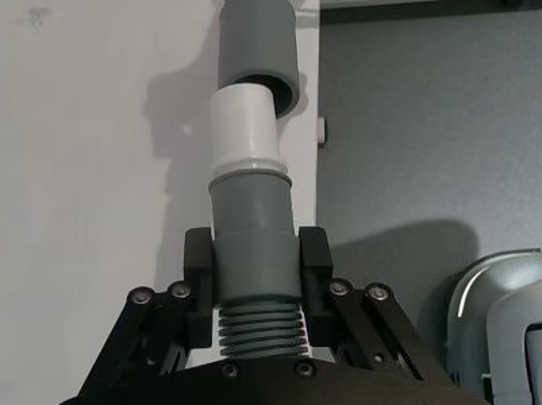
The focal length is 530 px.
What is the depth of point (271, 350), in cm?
15.3
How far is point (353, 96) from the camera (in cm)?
116.4
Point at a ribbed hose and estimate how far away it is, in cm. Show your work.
Position in the image: (257, 330)
Edges: (219, 330), (301, 328)
Apparent size = sqrt((301 - 219)^2 + (330 - 328)^2) = 82 px
Physical size: about 2.4 cm
Depth = focal length * physical size / apparent size = 530 * 2.4 / 82 = 15.5 cm
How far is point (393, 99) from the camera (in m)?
1.152
